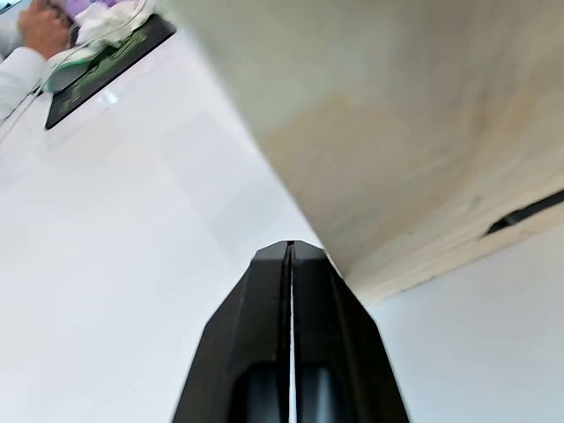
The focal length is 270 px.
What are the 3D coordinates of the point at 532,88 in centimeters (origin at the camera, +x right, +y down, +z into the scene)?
(8.8, -5.1, 9.5)

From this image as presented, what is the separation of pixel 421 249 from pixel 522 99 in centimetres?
6.5

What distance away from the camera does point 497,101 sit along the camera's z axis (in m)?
0.09

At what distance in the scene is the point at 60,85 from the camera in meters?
0.47

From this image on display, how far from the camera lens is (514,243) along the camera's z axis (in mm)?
93

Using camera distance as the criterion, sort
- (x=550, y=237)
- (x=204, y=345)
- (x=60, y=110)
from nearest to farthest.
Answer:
(x=204, y=345) → (x=550, y=237) → (x=60, y=110)

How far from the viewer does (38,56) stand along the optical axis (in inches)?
24.40

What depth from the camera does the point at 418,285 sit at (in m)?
0.10

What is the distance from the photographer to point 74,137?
322mm

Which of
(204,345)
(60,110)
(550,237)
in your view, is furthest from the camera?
(60,110)

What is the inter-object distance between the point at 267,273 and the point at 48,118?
53.9 centimetres

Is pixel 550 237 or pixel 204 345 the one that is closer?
pixel 204 345

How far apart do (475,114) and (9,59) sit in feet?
2.99

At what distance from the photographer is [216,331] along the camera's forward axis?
0.198 feet

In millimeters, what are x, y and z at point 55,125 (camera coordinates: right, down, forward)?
(-337, -153, 386)

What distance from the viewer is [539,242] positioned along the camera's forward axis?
0.303 ft

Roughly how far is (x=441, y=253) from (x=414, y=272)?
1.2cm

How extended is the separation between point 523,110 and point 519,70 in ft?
0.05

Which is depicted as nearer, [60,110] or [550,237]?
[550,237]

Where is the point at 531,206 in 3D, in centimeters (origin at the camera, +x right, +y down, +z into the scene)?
(8.4, -0.8, 9.2)

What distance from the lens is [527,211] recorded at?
0.303 ft

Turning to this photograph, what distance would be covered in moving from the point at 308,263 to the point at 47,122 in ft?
1.74
